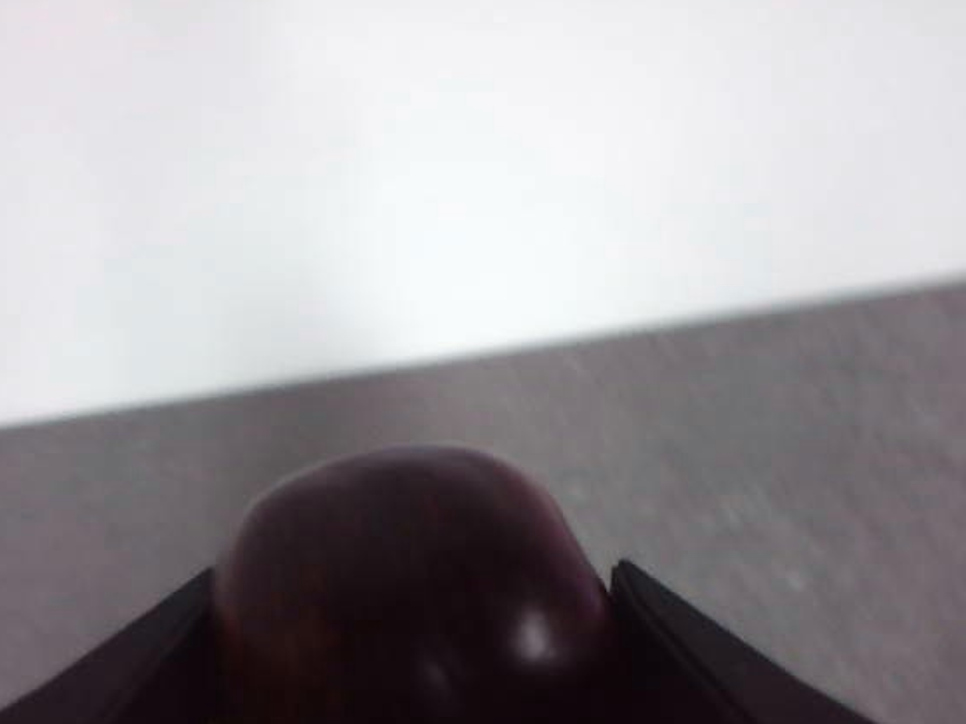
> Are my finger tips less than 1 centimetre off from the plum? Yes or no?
No
